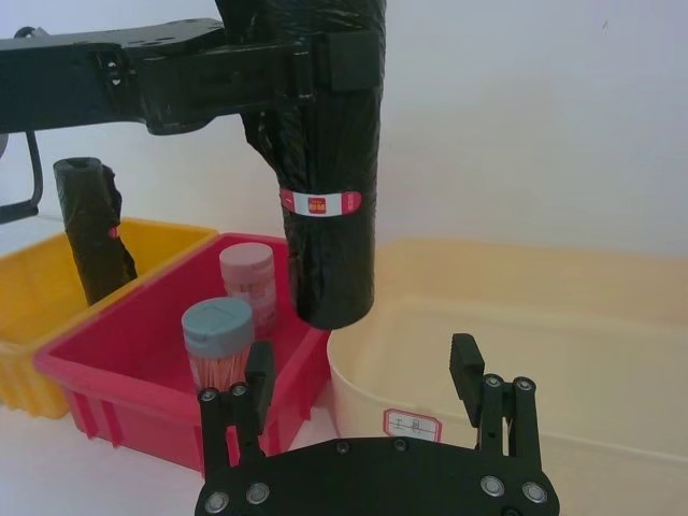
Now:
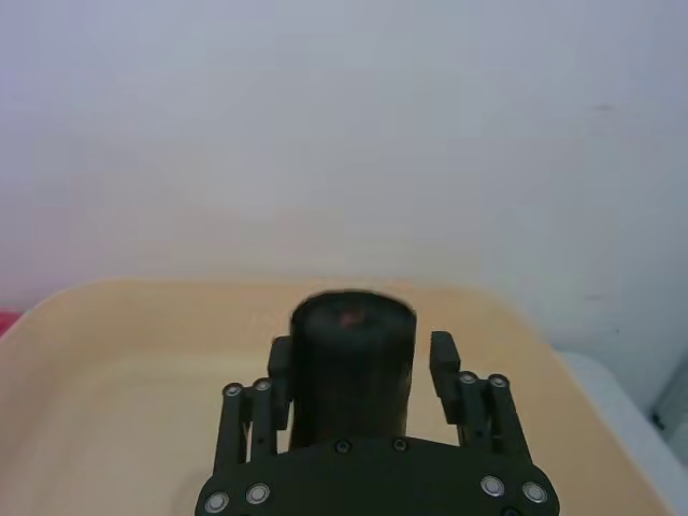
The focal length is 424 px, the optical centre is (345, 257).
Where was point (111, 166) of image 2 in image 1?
[418, 161]
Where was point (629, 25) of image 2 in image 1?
out of view
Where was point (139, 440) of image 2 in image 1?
[436, 350]
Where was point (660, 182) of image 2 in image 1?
out of view
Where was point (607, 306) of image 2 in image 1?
out of view
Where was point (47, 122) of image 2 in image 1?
[384, 132]
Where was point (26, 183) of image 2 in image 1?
hidden
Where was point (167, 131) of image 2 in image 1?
[463, 136]
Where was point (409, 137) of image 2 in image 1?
[666, 134]
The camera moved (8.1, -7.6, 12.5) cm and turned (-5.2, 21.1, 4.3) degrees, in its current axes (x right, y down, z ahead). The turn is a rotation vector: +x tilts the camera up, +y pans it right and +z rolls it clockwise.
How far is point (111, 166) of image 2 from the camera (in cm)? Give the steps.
In image 1: (418, 161)
Lens distortion: small
Corrected for the turn = (418, 161) rotated by (5.2, -21.1, -4.3) degrees = (251, 119)
Shift in x = 251 - 111 = 140 px
Pixels from centre = 251 - 345 = -94 px
Depth = (focal length * move right - pixels from centre * move ahead) / shift = (424 * 8.1 - (-94) * 12.5) / 140 = (3434.4 - (-1175)) / 140 = 4609.4 / 140 = 32.9 cm
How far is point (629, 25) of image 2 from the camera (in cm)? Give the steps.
In image 1: out of view, so can't triangulate
Depth by eye ≈ 30.1 cm
